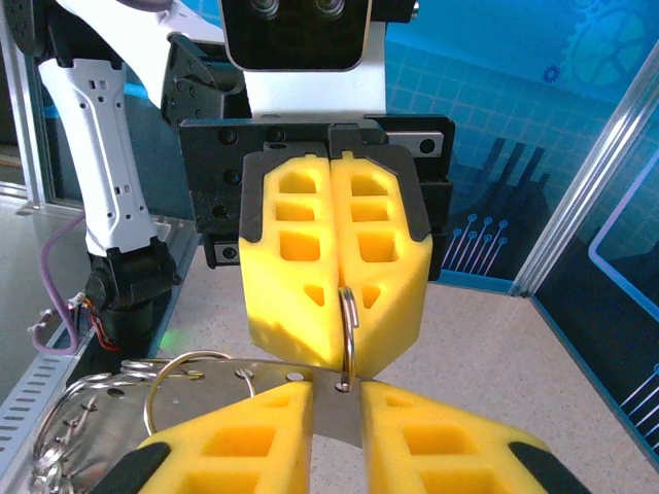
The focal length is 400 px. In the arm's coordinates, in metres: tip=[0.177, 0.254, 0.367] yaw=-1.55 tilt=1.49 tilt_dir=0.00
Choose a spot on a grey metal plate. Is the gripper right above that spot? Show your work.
Grey metal plate: at (270, 378)
Going straight down, the gripper lands at: (337, 400)
Gap right in the image ≈ -0.016 m
Gap up in the image ≈ 0.001 m
Image right, in the arm's axes = (cos(yaw), sin(yaw)) = (cos(-1.55), sin(-1.55)) = (0.021, -1.000)
Image up, in the arm's axes = (-sin(yaw), cos(yaw)) = (1.000, 0.021)
Move = gap right · image right + gap up · image up = -0.016 · (0.021, -1.000) + 0.001 · (1.000, 0.021) = (0.001, 0.016) m
Target = tip + move = (0.177, 0.254) + (0.001, 0.016) = (0.178, 0.270) m
Length of the move = √(0.001² + 0.016²) = 0.016 m
Lined up (within 0.02 m)? 0.016 < 0.02, so yes
